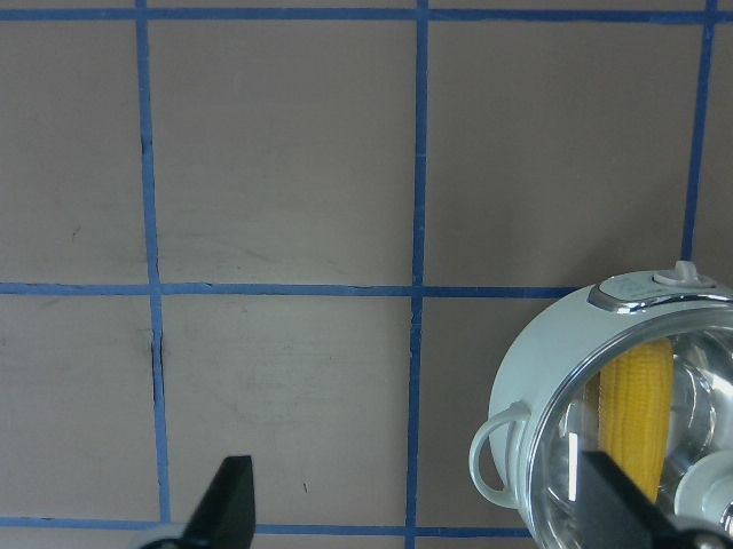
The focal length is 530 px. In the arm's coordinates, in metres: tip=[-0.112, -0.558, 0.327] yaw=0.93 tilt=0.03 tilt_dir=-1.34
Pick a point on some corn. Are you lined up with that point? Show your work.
Corn: at (635, 399)
Spot straight below the gripper: (391, 292)
Gap right in the picture ≈ 0.179 m
Gap up in the picture ≈ -0.068 m
Picture right, in the arm's axes = (cos(yaw), sin(yaw)) = (cos(0.93), sin(0.93)) = (0.598, 0.802)
Picture up, in the arm's axes = (-sin(yaw), cos(yaw)) = (-0.802, 0.598)
Move = gap right × picture right + gap up × picture up = 0.179 × (0.598, 0.802) + (-0.068) × (-0.802, 0.598) = (0.162, 0.103) m
Goal = tip + move = (-0.112, -0.558) + (0.162, 0.103) = (0.050, -0.455) m
Length of the move = √(0.162² + 0.103²) = 0.192 m
Lined up (within 0.02 m)? 0.192 ≥ 0.02, so no
